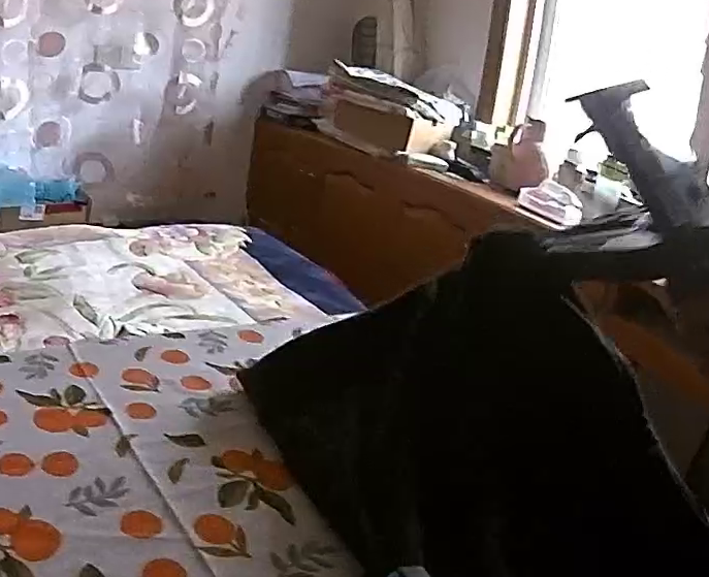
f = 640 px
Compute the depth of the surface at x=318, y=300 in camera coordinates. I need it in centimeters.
130.7 cm
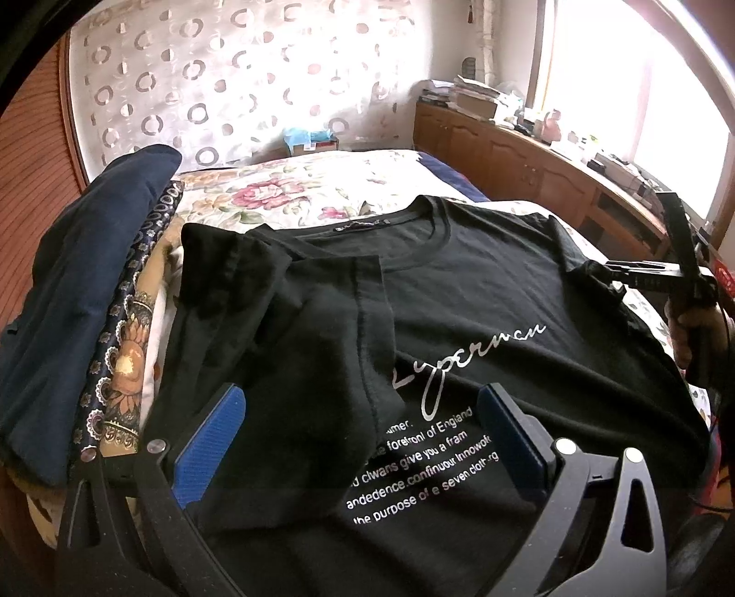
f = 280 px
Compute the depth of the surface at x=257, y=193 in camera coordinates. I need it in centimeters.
85.7 cm
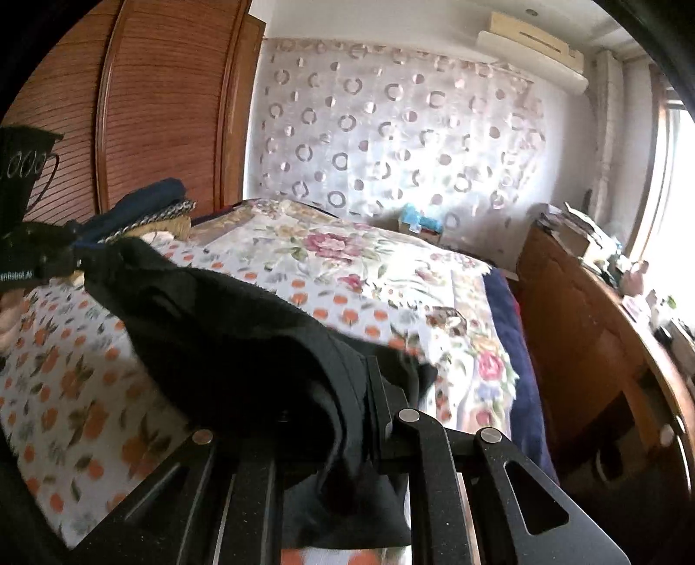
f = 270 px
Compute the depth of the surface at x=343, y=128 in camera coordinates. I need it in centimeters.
179.9 cm
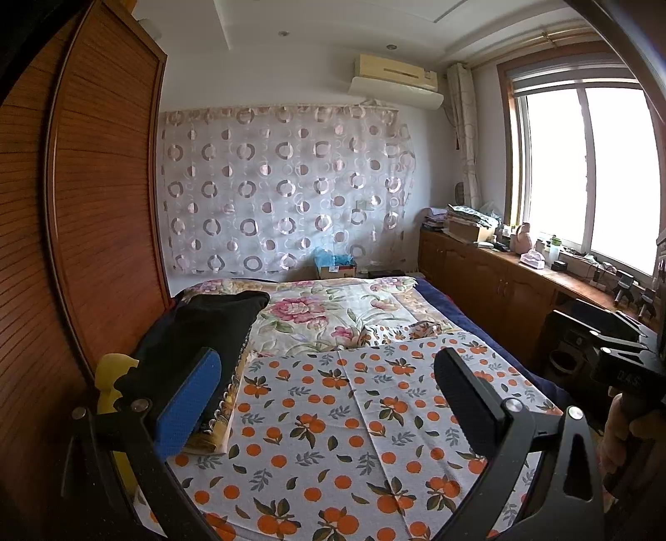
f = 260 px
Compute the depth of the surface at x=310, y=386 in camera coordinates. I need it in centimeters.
39.7 cm
